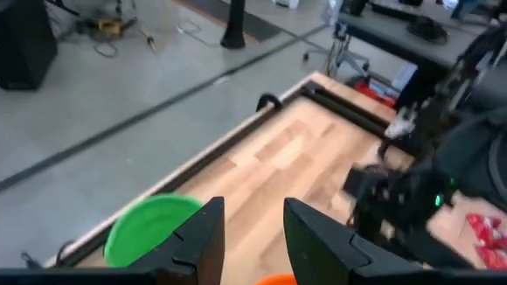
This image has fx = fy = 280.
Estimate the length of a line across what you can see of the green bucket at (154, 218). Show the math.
Actual span ≈ 14.1 cm
Edges: (106, 260), (180, 196)
Span in the image = sqrt((180 - 106)^2 + (260 - 196)^2) = 98 px
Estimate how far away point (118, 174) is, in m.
1.671
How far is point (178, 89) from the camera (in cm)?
230.2
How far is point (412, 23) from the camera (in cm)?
105.6
